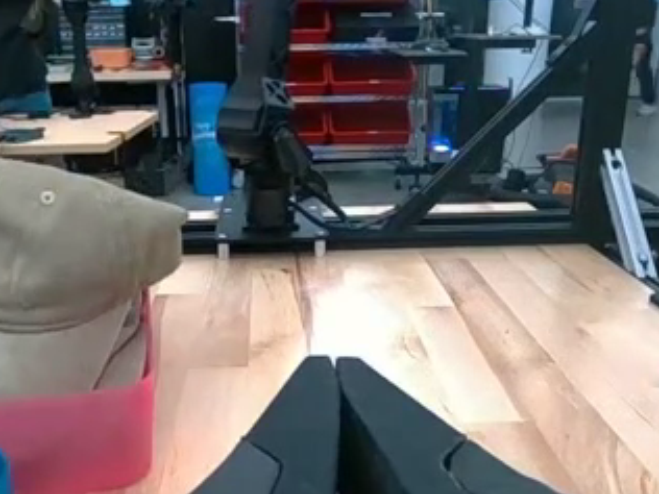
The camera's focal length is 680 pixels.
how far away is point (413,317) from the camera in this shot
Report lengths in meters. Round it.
~0.61 meters
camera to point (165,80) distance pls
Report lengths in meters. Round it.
~4.63 meters
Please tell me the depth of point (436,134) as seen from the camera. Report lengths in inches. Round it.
~199 inches
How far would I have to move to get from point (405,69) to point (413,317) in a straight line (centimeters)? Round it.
~475 centimeters
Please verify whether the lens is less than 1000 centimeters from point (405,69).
Yes
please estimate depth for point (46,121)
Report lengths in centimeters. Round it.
~235 centimeters
